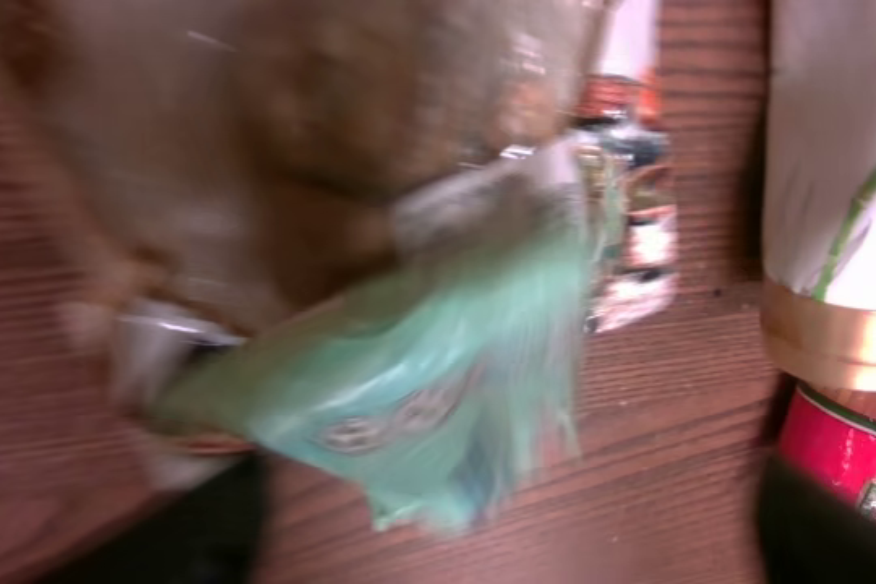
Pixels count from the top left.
Does the end effector need a leftward or rightward shift to align with the gold cap? Tell me briefly.
Answer:
My answer: right.
